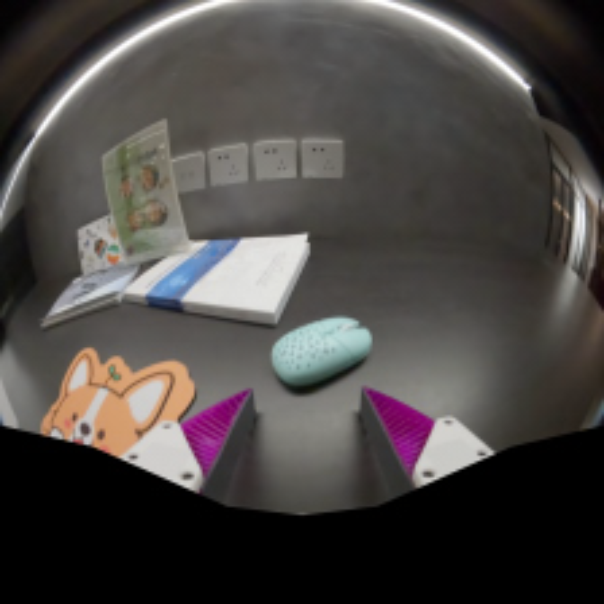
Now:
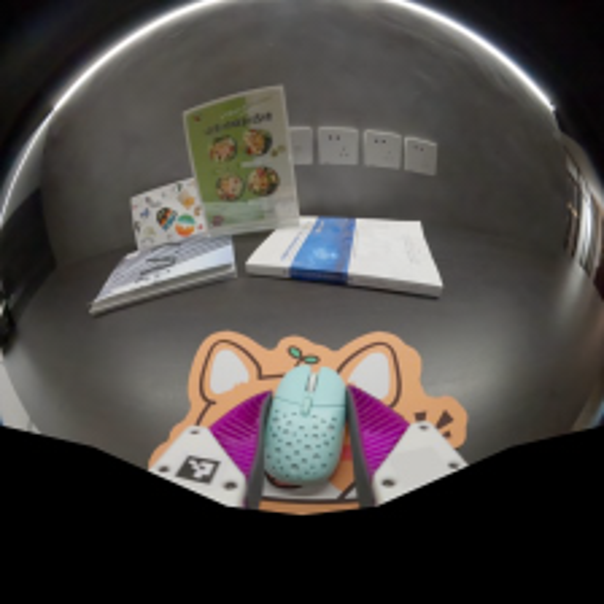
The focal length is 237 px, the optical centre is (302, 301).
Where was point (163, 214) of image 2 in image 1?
[98, 244]
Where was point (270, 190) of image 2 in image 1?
[162, 219]
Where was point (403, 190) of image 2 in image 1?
[304, 200]
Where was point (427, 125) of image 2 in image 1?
[330, 121]
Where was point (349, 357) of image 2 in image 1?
[136, 381]
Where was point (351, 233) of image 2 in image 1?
[225, 255]
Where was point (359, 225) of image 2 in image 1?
[241, 245]
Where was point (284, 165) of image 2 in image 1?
[170, 196]
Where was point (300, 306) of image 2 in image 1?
[140, 331]
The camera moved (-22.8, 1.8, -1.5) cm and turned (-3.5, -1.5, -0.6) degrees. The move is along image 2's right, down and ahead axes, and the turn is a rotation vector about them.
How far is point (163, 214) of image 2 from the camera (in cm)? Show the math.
Same point in image 1: (98, 244)
Lens distortion: too large to triangulate
Depth by eye ≈ 48.3 cm
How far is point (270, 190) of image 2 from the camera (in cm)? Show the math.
Same point in image 1: (162, 219)
Lens distortion: too large to triangulate
Depth by eye ≈ 43.9 cm
